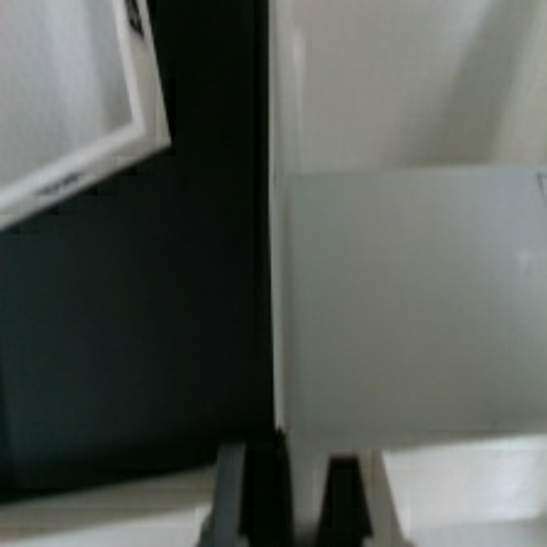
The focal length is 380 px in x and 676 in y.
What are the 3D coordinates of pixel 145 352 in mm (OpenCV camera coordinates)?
(-80, 28, 234)

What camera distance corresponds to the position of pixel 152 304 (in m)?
0.231

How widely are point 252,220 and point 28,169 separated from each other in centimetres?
13.0

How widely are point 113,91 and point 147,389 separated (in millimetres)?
100

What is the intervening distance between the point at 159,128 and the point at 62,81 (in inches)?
2.36

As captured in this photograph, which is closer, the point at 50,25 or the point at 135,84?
the point at 135,84

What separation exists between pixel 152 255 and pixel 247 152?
0.216 ft

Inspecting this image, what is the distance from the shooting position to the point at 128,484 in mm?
239

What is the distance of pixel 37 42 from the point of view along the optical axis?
214mm

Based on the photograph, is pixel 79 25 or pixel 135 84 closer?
pixel 135 84

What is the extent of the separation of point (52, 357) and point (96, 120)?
0.280 feet

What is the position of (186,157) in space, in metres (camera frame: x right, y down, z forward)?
(-0.053, -0.037, 0.224)

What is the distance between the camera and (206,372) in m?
0.235

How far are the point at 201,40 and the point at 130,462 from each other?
0.150 meters

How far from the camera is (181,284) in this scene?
23.0cm

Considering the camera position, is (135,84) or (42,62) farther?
(42,62)

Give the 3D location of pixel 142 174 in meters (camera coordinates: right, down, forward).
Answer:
(-0.078, -0.031, 0.225)

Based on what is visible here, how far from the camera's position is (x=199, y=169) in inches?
8.85

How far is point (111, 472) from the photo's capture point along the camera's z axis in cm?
24.0

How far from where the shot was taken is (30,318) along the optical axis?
9.11 inches

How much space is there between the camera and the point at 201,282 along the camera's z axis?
230mm
